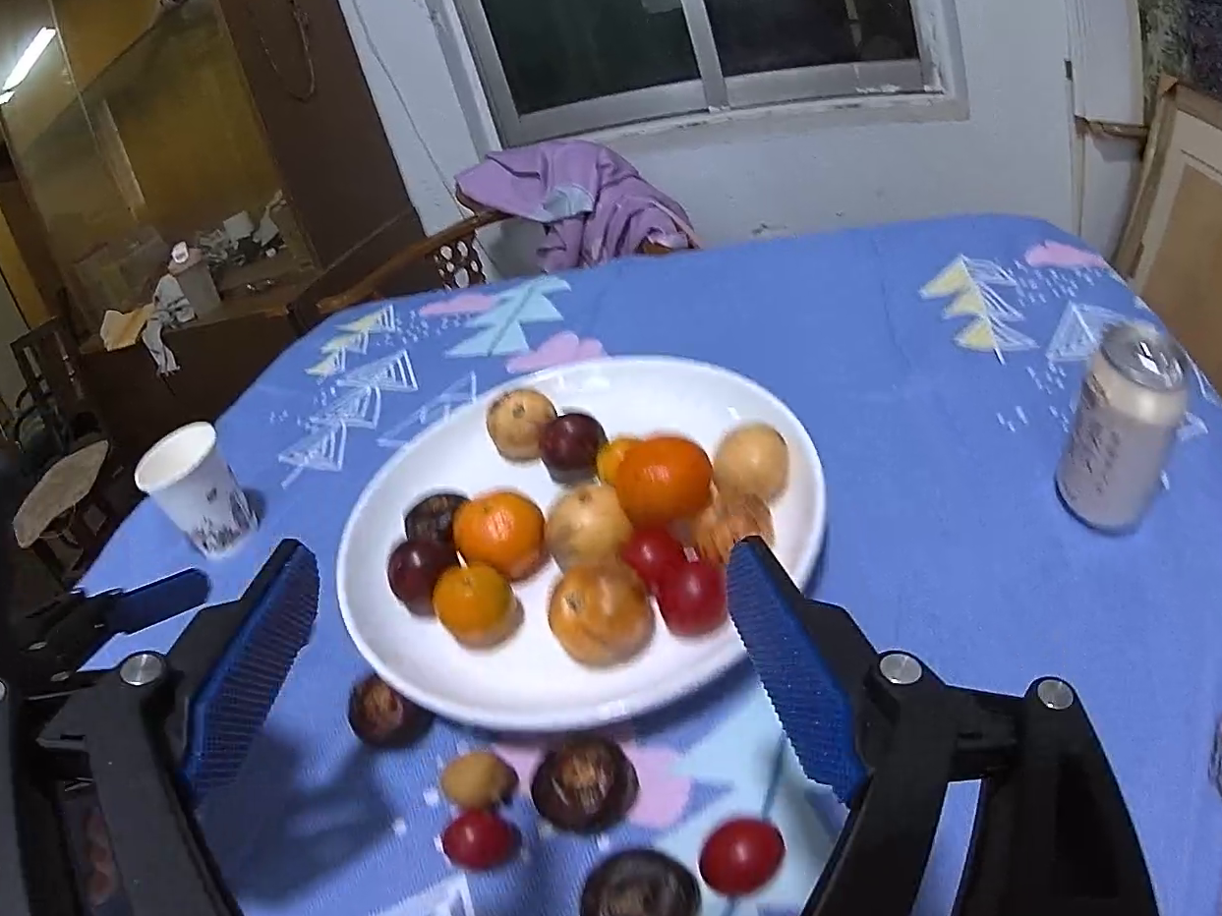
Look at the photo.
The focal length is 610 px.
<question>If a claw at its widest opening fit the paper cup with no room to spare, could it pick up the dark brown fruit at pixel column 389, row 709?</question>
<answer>yes</answer>
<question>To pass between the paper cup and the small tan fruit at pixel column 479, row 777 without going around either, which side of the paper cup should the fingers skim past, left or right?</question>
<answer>right</answer>
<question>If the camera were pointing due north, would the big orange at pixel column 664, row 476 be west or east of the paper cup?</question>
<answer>east</answer>
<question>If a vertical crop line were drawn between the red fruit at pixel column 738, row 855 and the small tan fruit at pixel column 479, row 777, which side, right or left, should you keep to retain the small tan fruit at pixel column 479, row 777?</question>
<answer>left</answer>
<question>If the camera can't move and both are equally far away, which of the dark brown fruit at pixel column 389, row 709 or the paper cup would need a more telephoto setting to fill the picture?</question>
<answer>the dark brown fruit</answer>
